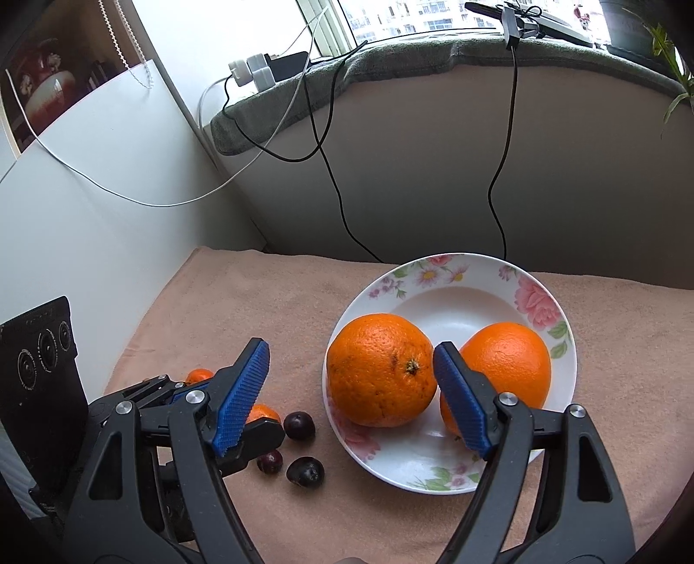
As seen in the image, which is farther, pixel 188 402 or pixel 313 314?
pixel 313 314

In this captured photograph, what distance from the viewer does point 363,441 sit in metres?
0.15

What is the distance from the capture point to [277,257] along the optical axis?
344 millimetres

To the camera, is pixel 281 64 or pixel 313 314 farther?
pixel 281 64

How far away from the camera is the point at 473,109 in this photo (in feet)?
0.76

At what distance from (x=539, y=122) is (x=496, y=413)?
30.1 centimetres

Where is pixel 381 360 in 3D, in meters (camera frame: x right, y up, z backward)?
(0.017, -0.046, -0.135)

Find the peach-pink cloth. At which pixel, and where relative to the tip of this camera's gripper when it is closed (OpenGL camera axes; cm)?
(260, 295), offset (-10.6, 1.1, -17.7)

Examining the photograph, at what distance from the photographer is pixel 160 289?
0.40 meters

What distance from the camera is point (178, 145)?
38.7 cm

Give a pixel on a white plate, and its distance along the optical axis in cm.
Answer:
[460,304], 20.2 cm

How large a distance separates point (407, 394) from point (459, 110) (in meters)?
0.28

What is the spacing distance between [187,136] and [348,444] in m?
0.55

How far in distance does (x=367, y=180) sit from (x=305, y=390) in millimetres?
286

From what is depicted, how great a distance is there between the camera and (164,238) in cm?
39.9

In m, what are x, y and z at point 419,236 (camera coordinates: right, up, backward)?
(0.112, 0.059, -0.407)

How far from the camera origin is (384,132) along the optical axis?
0.977 feet

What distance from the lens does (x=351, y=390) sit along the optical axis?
0.439 ft
